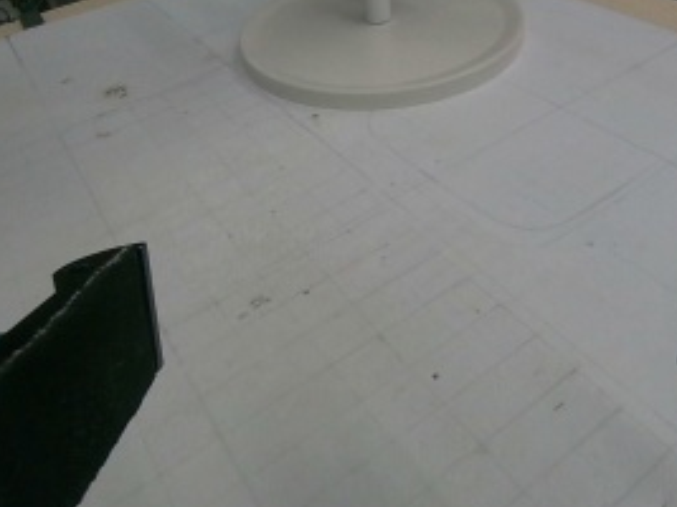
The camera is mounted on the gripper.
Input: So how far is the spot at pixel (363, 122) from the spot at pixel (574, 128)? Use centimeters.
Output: 12.0 centimeters
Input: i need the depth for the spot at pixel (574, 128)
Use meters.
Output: 0.302 meters
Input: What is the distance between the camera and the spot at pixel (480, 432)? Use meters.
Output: 0.189 meters
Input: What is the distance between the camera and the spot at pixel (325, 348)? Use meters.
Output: 0.221 meters
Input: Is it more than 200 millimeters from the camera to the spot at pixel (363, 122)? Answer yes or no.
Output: yes
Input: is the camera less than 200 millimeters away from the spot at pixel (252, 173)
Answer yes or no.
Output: no
